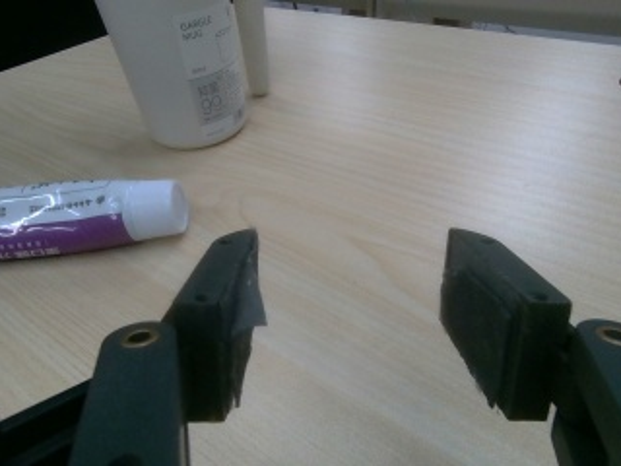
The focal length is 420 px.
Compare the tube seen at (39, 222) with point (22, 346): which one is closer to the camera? The tube seen at (39, 222) and point (22, 346) differ in depth, and the closer of them is point (22, 346).
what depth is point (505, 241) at Relative to the camera, point (505, 241) sits at a depth of 19 centimetres.
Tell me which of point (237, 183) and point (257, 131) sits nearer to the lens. Of point (257, 131) and point (237, 183), the one nearer the lens is point (237, 183).
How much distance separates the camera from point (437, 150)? Along the camera's viewing axis, point (437, 150) is 25 centimetres out.
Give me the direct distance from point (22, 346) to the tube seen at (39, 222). A string stretched from point (22, 346) to the tube seen at (39, 222) would measure 6 centimetres.
